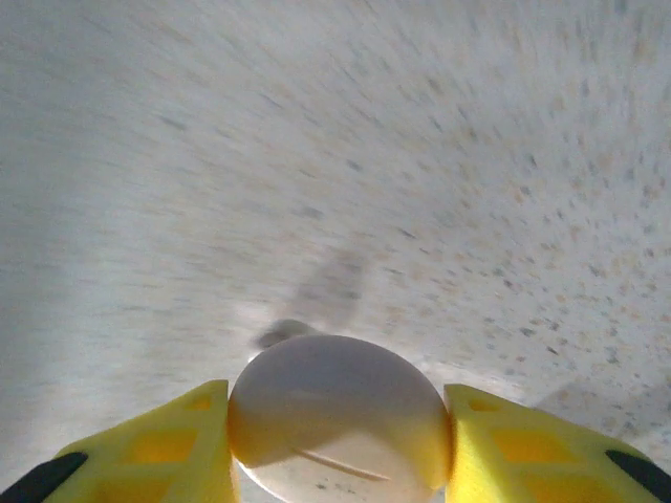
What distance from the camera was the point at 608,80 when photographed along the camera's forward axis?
0.431 feet

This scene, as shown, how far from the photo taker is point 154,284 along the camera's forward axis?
20.3 cm

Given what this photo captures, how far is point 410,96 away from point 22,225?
0.212m

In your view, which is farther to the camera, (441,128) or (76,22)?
(76,22)

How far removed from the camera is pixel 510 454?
63 millimetres

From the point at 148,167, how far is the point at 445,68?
135 millimetres

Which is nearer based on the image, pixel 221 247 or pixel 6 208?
pixel 221 247

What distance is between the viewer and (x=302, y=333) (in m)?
0.186

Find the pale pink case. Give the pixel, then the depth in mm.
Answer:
(340,414), 80 mm

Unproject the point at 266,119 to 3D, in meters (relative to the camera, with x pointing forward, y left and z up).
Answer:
(0.166, 0.028, 0.055)

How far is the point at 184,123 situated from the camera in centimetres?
17.7

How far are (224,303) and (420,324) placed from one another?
9.1 cm

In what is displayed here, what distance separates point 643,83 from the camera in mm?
129

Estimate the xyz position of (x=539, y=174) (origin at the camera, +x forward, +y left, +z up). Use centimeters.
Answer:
(14.4, -7.1, 2.9)

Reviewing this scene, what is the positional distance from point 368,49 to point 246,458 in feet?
0.450

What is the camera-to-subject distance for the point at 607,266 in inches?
5.71

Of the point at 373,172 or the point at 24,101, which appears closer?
the point at 373,172

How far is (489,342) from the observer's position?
0.537 ft
